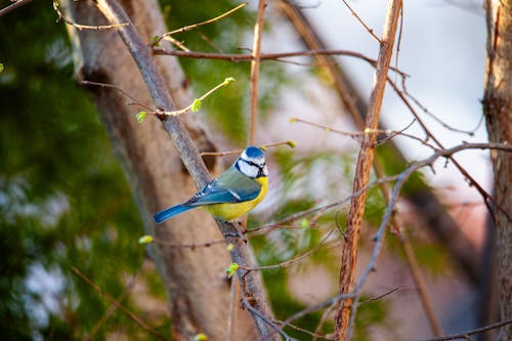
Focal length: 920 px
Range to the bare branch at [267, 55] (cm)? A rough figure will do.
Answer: About 82 cm
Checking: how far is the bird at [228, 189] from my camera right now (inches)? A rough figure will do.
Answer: About 33 in
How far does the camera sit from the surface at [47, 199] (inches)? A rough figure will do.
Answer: About 46 in
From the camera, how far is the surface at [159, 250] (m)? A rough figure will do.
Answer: About 0.92 m
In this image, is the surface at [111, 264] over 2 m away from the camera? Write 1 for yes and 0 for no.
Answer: 0
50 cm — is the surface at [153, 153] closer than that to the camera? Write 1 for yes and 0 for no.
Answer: 0
